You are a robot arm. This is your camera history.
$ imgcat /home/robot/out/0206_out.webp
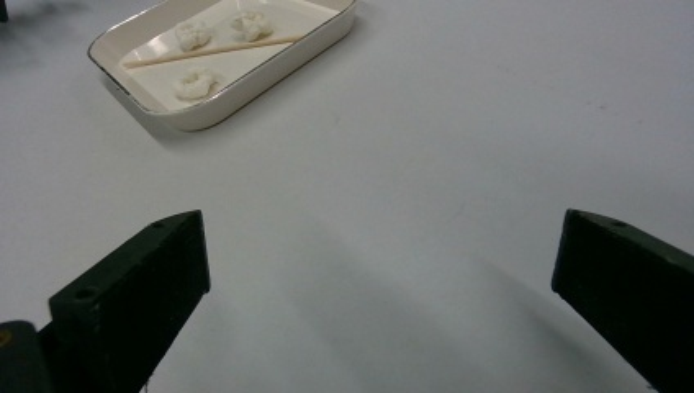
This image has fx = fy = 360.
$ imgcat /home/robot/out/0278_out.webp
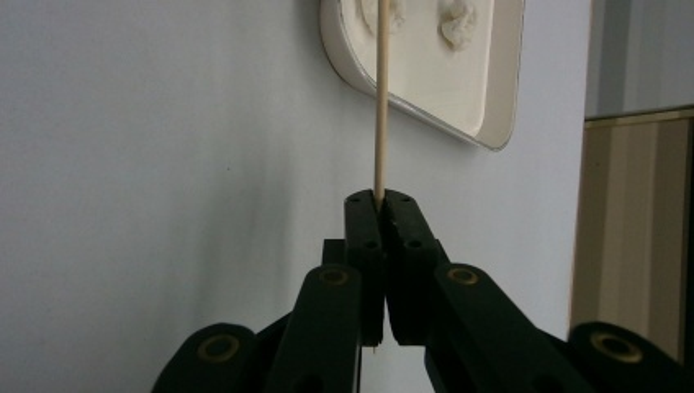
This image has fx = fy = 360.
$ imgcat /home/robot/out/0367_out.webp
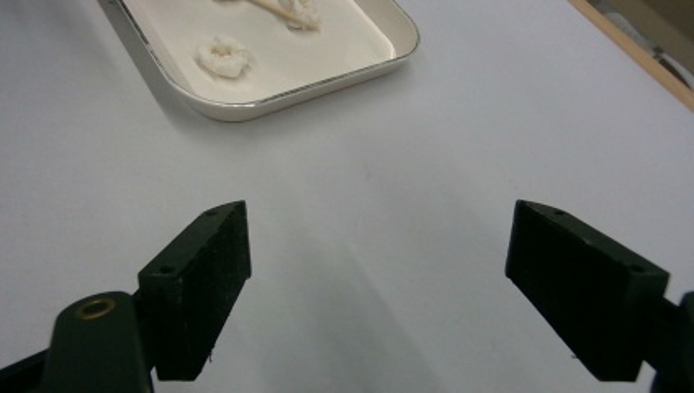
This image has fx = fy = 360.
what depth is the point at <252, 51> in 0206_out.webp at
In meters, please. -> Roughly 0.229 m from the viewpoint.
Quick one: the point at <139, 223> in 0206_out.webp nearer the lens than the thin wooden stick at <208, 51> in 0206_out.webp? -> yes
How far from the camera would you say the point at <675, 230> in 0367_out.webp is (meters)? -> It's roughly 0.225 m from the lens.
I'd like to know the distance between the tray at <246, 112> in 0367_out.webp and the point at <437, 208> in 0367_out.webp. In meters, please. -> They're about 0.103 m apart.
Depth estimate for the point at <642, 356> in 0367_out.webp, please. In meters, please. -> It's about 0.068 m away.
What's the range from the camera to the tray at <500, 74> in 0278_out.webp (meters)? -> Roughly 0.224 m from the viewpoint.
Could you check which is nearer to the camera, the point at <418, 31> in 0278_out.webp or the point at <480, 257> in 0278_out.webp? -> The point at <418, 31> in 0278_out.webp.
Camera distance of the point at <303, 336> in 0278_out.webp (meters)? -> 0.053 m, roughly.
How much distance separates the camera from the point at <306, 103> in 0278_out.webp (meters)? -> Maybe 0.132 m.
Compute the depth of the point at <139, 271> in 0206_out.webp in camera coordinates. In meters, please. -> It's 0.064 m away.
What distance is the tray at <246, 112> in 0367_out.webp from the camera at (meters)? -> I'd estimate 0.158 m.
